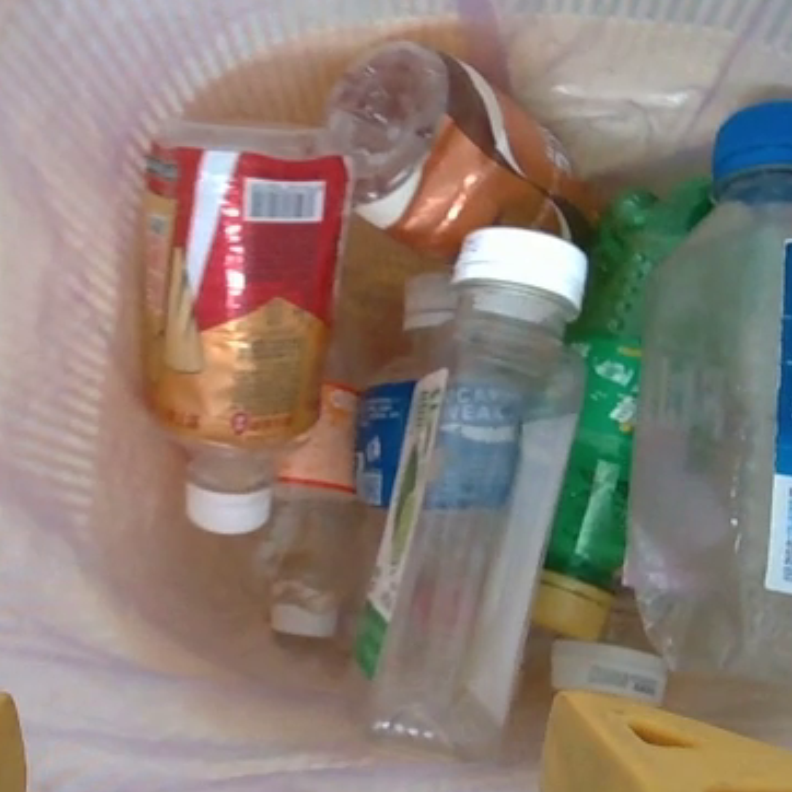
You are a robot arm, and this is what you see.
To set a cup down right next to the green bottle at (644, 224), which side of the image should it go on, right or left?
right

Suppose the camera were aimed squarely at the white cap at (222, 513). Which way, left or right, should it pan to center the green bottle at (644, 224)?
right

If this photo were flipped top-to-bottom, on which side of centre would the white cap at (222, 513) be: right or left?
left

